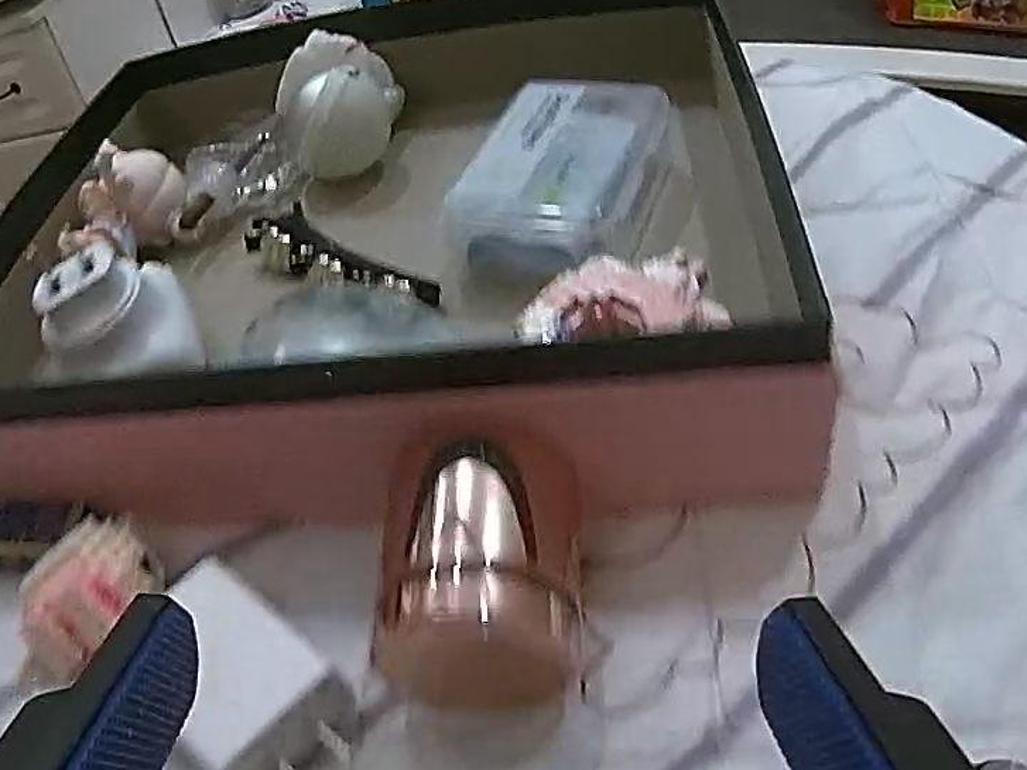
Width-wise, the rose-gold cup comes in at 0.04 m.
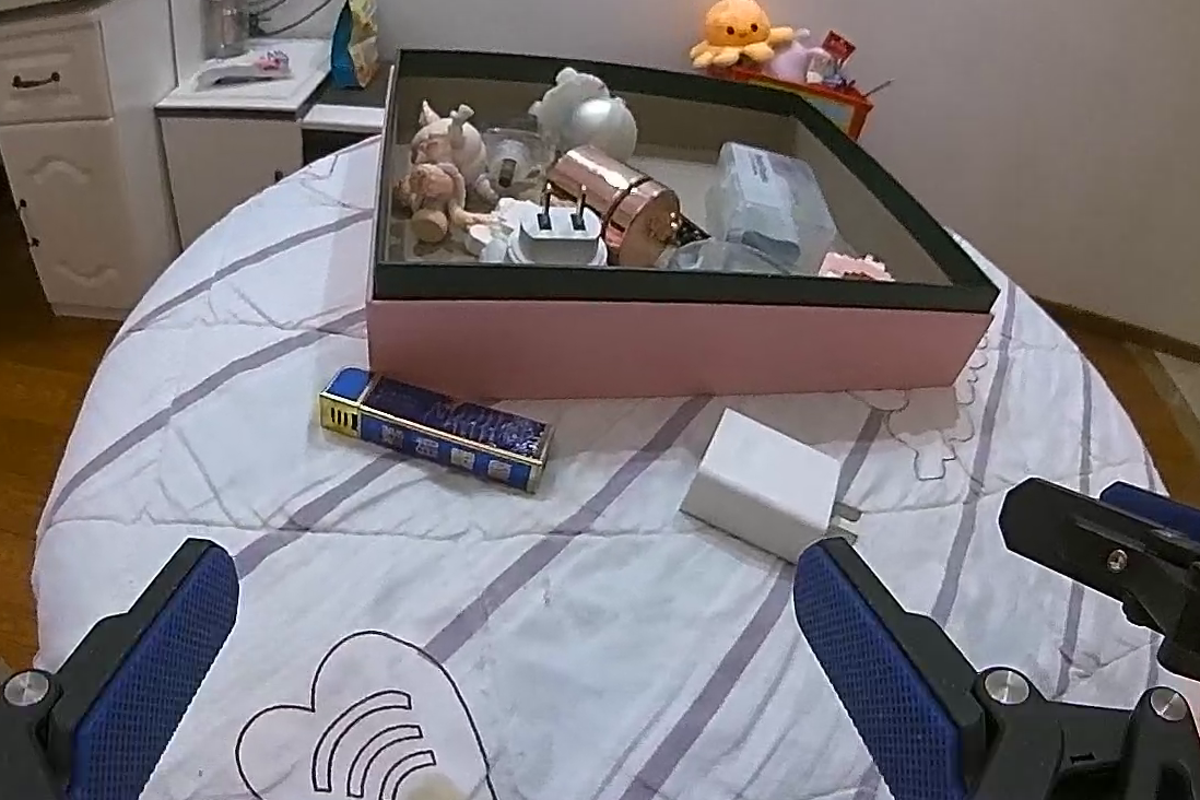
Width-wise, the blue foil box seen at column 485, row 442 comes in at 0.02 m.
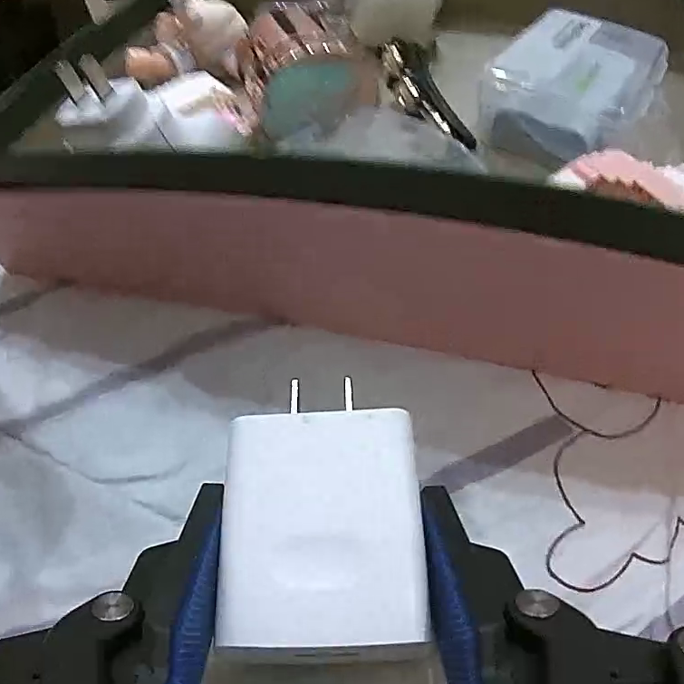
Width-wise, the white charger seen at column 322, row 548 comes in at 0.04 m.
